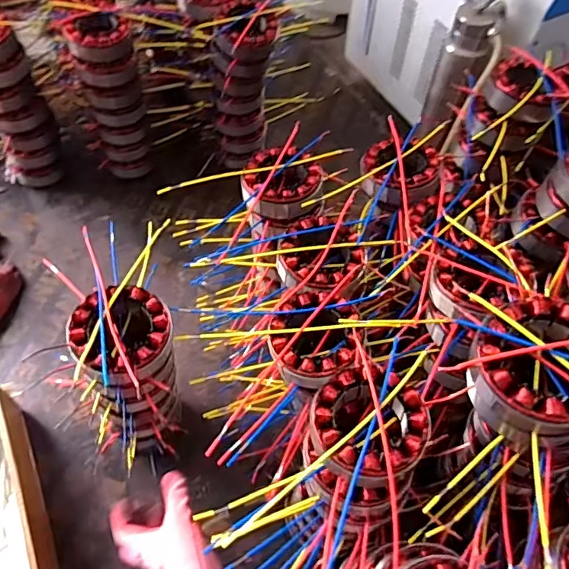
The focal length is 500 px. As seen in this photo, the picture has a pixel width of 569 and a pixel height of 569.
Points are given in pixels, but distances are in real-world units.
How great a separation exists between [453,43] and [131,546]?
2.274 feet

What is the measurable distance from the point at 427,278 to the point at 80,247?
0.56 metres

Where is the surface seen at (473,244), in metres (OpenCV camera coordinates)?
(0.176, -0.037, 0.462)

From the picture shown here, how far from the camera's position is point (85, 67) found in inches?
26.25

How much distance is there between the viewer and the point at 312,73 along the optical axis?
99.5 cm

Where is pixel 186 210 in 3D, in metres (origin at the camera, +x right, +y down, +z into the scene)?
(-0.164, -0.123, 0.829)

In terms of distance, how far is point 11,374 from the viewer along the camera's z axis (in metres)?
0.66

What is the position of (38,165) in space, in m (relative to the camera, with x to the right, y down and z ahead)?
(-0.394, -0.190, 0.796)

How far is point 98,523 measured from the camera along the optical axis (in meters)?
0.58

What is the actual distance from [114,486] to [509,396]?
1.621ft

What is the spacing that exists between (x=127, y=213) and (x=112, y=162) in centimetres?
9.1

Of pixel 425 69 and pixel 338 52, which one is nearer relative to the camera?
pixel 425 69

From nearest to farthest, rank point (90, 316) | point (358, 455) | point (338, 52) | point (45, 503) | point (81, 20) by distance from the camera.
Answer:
point (358, 455), point (90, 316), point (45, 503), point (81, 20), point (338, 52)

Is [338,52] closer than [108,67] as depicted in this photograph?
No

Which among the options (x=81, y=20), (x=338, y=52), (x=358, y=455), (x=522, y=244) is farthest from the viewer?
(x=338, y=52)

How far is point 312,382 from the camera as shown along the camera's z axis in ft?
1.42

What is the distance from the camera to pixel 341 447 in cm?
35.3

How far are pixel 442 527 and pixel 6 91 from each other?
0.74 metres

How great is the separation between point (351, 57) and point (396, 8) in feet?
0.55

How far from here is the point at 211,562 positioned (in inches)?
18.42

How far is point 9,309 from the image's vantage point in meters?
0.71

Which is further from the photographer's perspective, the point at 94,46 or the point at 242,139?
the point at 242,139

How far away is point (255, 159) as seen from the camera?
546 millimetres
